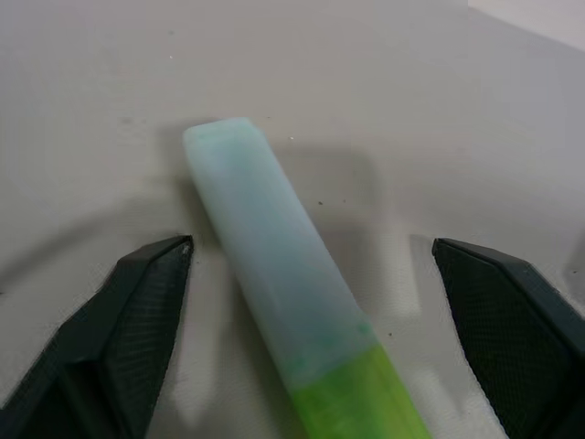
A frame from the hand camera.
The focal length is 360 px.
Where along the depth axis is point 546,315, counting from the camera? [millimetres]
62 mm from the camera.
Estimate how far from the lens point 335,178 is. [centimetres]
About 12 cm from the camera.
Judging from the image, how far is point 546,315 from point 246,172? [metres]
Roughly 0.08 m.
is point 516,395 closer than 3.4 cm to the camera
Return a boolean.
false
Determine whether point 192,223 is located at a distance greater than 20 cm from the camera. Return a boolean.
false
